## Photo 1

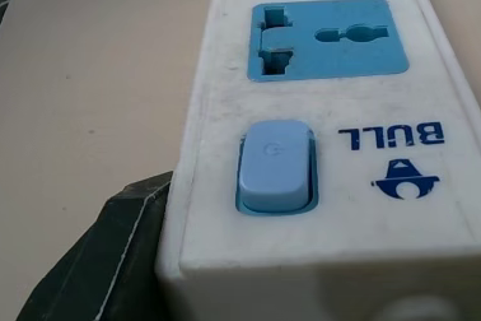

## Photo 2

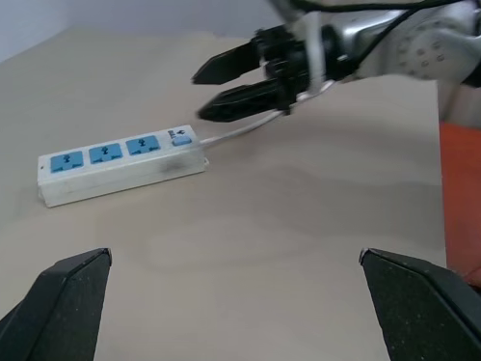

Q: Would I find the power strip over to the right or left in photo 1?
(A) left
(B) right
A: B
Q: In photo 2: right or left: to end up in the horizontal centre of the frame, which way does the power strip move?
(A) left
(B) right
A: B
